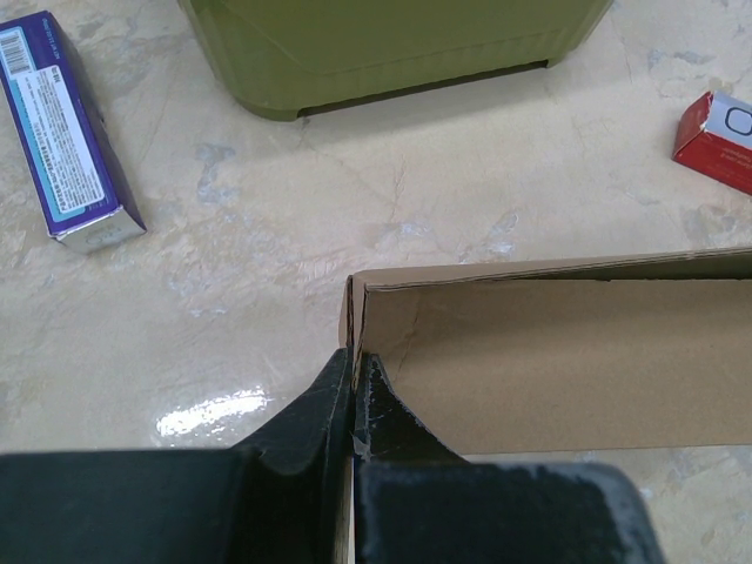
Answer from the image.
Operator: The purple carton at (74, 165) would fall on which page of a book spread, right or left, if the image is printed mirrored?
Robot: right
Operator: To slip past the paper box at (606, 353) without contact, should the gripper travel along the left or right part of the frame?
Robot: left
